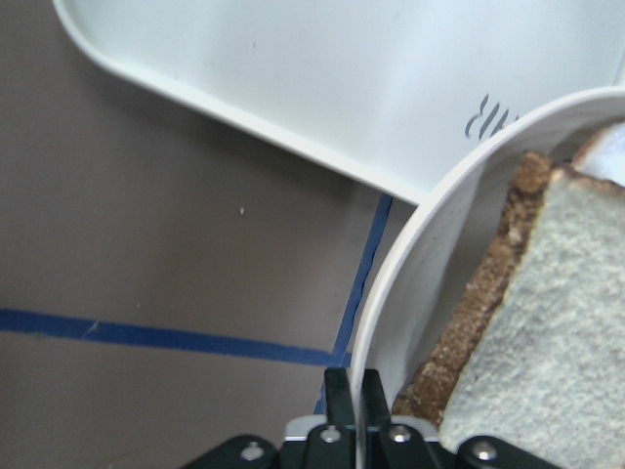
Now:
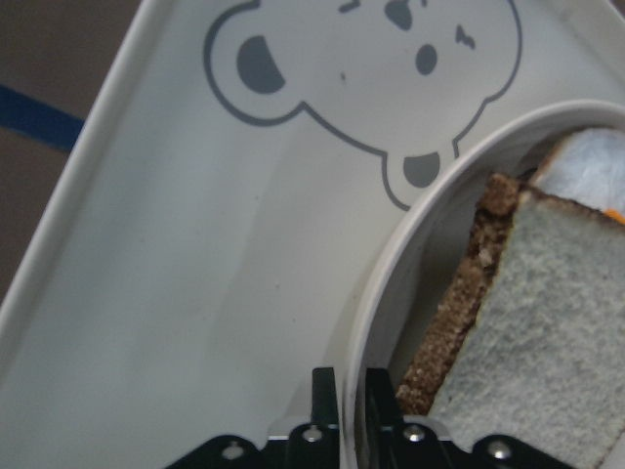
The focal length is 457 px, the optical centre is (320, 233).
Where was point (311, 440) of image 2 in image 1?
on the gripper
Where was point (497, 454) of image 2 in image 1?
on the gripper
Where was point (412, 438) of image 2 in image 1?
on the gripper
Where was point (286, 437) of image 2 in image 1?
on the gripper
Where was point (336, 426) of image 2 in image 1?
on the gripper
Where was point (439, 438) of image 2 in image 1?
on the gripper
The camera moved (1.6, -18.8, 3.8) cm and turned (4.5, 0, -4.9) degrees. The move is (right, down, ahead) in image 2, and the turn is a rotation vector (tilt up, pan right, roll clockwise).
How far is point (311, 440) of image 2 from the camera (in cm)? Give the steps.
Same point in image 1: it moves with the camera, so can't triangulate
Estimated depth: about 11.2 cm
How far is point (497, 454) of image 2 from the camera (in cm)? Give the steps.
Same point in image 1: it moves with the camera, so can't triangulate
Estimated depth: about 10.4 cm
